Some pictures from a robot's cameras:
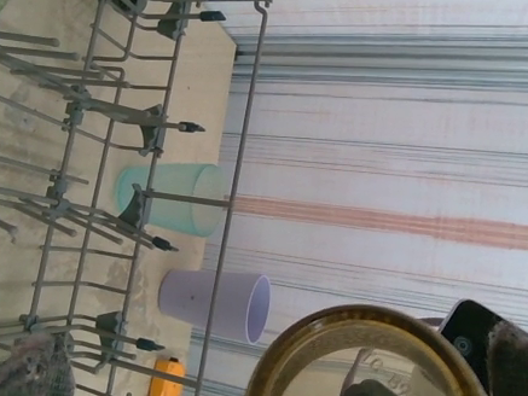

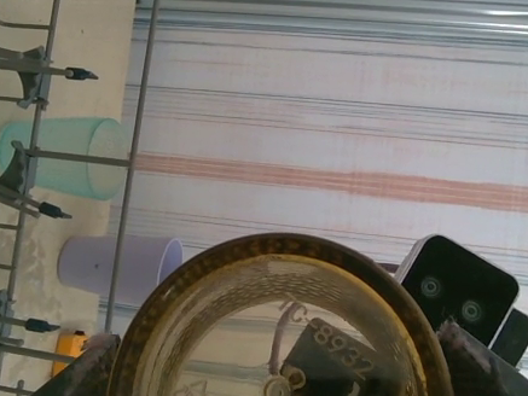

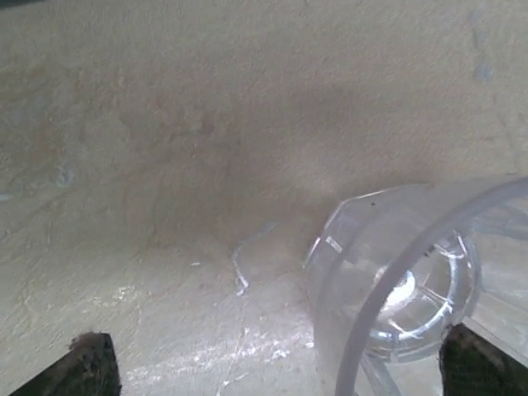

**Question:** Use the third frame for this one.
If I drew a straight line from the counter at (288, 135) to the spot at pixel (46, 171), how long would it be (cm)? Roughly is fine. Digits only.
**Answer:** 8

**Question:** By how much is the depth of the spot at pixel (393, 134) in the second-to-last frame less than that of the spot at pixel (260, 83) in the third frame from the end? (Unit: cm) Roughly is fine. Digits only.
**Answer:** 12

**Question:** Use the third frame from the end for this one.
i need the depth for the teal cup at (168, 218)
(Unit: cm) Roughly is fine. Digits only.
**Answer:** 48

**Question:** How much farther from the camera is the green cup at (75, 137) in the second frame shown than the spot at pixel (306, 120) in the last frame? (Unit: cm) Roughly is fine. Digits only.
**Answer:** 24

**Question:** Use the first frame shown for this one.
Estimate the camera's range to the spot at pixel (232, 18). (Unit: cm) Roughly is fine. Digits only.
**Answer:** 71

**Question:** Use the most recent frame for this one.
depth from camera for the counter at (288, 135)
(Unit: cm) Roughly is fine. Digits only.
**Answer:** 16

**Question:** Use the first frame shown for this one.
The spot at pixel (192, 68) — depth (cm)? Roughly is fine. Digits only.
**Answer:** 63

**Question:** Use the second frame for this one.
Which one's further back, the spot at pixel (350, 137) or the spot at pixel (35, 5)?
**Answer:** spot at pixel (350, 137)

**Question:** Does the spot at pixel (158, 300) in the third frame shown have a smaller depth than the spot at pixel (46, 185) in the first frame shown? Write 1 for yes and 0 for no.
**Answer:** 1

